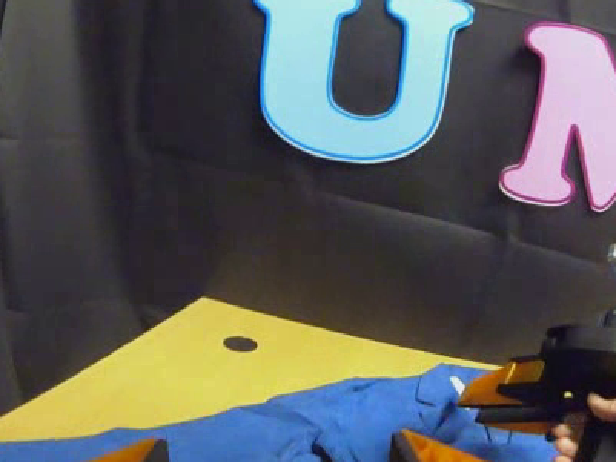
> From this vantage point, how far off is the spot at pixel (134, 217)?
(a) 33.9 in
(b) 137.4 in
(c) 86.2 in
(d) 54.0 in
(a) 33.9 in
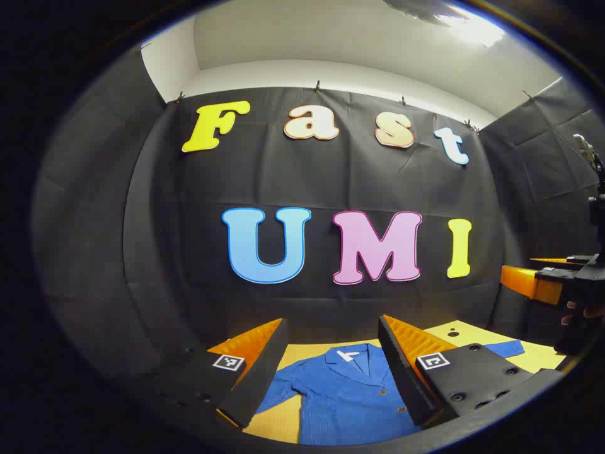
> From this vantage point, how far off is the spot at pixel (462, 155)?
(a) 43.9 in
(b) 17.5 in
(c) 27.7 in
(c) 27.7 in
